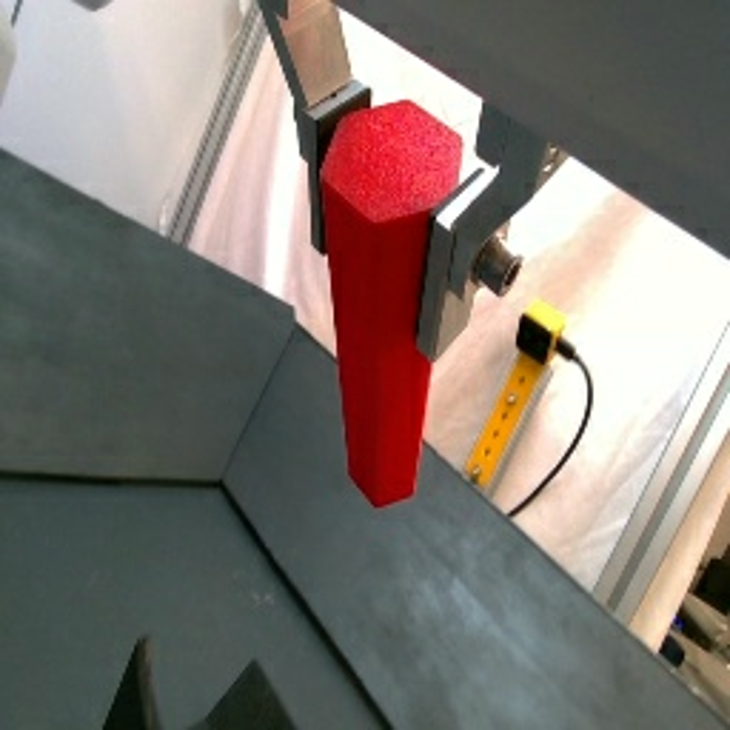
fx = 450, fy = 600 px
Query: Give me the range from the camera to pixel (583, 705).
[1] 76.1 centimetres
[2] 37.4 centimetres
Result: 2
Query: How far does the camera sit from pixel (625, 702)?
[1] 37.4 centimetres
[2] 17.5 centimetres
[3] 8.2 centimetres
Result: 1
Query: Give the depth of pixel (175, 434) relative to the camera.
[1] 68.0 centimetres
[2] 47.4 centimetres
Result: 2
Query: How much extra distance from the camera does pixel (671, 332) have compared with pixel (471, 654)?
[1] 3.3 centimetres
[2] 11.1 centimetres
[3] 6.1 centimetres
[4] 1.8 centimetres
Result: 2
Query: Pixel (58, 451) and pixel (181, 369): which of them is farther from the lens?
[1] pixel (181, 369)
[2] pixel (58, 451)
Result: 1
Query: What is the Euclidean distance between pixel (181, 369) and pixel (471, 654)?
[1] 36.7 centimetres
[2] 19.9 centimetres
Result: 1
